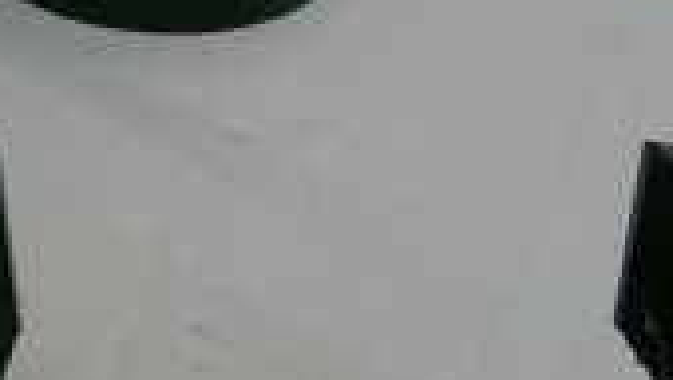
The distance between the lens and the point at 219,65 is 27.8 cm.
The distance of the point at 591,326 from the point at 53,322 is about 13.6 cm.
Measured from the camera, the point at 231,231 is 22.7 cm away.
